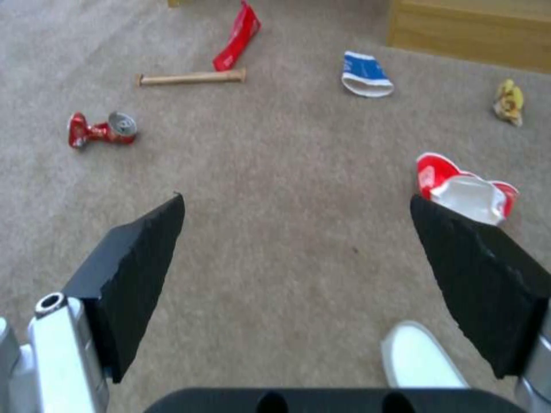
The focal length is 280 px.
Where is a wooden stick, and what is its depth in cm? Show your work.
Pixel: (230, 75)
Edge pixels: (136, 79), (245, 75)
Span in pixels = √((245 − 136)² + (79 − 75)²) = 109 px
True span ≈ 26.8 cm
Depth = focal length × true span / span in pixels = 280 × 26.8 / 109 = 68.8 cm
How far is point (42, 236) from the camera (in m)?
0.448
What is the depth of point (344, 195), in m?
0.483
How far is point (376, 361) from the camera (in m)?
0.346
